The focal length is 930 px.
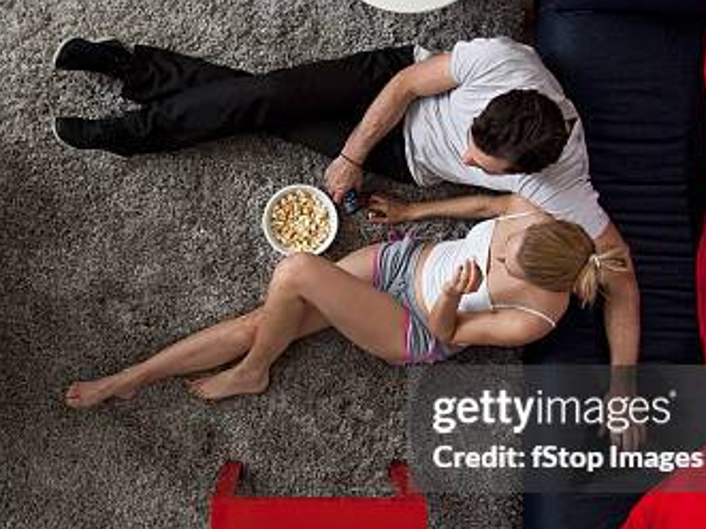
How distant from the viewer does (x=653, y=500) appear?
2351mm

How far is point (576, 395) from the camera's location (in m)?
2.52

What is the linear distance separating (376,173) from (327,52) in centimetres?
39

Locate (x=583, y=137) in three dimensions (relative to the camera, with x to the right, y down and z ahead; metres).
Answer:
(0.57, -0.32, 2.38)

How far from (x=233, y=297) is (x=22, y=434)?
2.43ft

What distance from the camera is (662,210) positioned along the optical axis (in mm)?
2546

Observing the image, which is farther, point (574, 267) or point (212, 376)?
point (212, 376)

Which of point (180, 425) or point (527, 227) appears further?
point (180, 425)

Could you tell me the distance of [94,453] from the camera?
8.81 feet

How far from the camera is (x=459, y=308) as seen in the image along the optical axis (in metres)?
2.41

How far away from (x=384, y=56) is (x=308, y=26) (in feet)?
0.98

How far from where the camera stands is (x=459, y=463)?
2774 mm

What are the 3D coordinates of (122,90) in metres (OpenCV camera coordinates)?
(-0.66, -0.50, 2.65)

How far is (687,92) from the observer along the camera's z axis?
2.53 meters

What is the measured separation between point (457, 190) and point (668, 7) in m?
0.73

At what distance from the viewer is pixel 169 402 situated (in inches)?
107

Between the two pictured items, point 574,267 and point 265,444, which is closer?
point 574,267

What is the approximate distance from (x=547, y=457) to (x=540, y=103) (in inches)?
38.6

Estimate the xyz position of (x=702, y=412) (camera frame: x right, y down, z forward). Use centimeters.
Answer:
(92, 39, 252)

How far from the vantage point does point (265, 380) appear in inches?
106

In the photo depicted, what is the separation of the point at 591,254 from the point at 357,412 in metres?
0.87
